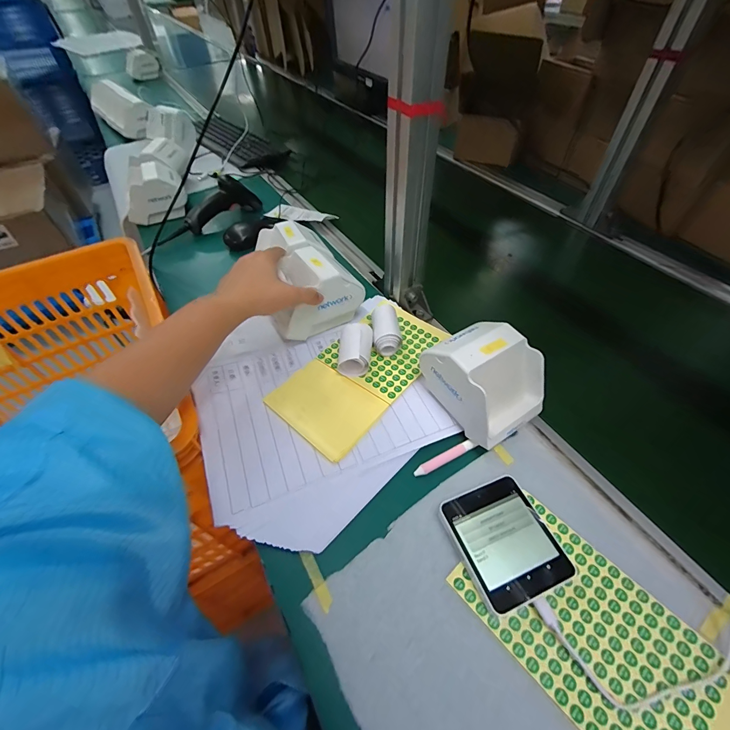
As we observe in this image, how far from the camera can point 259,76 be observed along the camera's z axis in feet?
5.79

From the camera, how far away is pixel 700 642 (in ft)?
0.92

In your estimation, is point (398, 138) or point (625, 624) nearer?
point (625, 624)

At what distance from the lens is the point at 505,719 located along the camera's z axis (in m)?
0.26

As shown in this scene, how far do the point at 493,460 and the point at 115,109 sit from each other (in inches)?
57.75

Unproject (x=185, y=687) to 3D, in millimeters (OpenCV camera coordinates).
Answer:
(-94, 170, 187)

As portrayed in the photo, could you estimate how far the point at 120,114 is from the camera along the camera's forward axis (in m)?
1.10

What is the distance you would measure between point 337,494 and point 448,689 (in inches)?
6.83

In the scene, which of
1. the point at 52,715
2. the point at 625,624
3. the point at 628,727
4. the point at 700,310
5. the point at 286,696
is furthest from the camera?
the point at 700,310

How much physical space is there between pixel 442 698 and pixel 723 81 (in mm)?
808

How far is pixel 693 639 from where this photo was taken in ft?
0.93

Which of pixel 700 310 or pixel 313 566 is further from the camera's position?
pixel 700 310

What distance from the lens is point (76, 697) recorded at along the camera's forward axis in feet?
0.49

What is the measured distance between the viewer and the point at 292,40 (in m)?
1.37

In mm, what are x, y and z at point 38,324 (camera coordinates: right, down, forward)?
(-579, -71, 630)

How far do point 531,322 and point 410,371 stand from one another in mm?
518

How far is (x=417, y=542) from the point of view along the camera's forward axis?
0.34 metres

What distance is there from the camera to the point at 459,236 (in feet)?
3.33

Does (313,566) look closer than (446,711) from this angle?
No

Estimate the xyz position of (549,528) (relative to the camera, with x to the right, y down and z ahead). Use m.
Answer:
(0.176, 0.156, 0.340)

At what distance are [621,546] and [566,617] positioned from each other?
0.09 m

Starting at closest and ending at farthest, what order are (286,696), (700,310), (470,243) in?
(286,696), (700,310), (470,243)

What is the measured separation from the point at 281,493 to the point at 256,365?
0.590 ft
